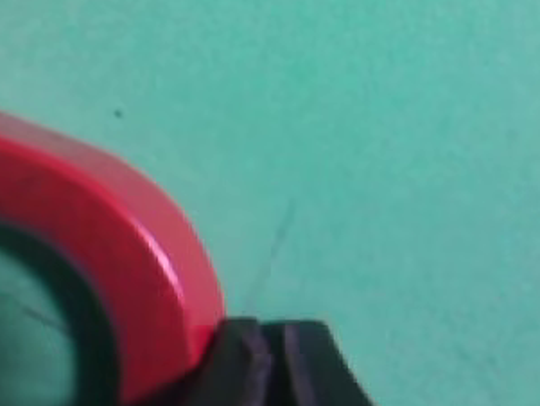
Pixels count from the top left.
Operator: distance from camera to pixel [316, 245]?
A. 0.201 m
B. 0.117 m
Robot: B.
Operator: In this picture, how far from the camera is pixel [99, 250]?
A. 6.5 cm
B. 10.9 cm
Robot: B.
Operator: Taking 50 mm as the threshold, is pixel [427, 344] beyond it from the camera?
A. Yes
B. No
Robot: A.
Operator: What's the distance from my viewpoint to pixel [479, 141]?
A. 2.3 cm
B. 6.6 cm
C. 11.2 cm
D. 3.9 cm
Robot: C.
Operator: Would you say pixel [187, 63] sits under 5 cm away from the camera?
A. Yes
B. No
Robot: B.
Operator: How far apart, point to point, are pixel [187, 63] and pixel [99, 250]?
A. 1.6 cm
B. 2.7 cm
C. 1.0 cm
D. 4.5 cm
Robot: B.
